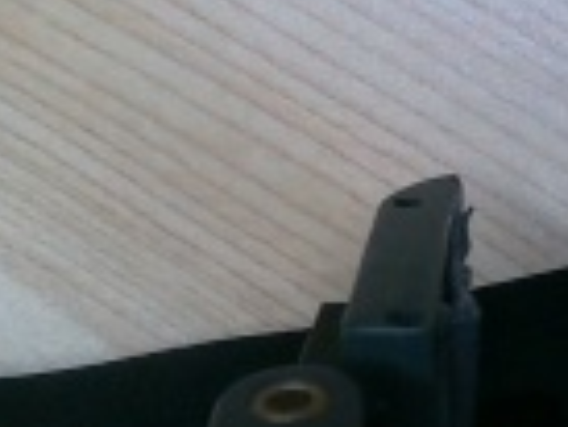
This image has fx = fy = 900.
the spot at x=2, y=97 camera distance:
13 cm
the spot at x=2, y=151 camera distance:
13 cm
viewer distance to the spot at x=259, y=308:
12 cm
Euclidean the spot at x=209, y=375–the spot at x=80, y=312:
3 cm
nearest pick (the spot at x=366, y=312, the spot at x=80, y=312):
the spot at x=366, y=312
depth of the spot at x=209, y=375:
10 cm
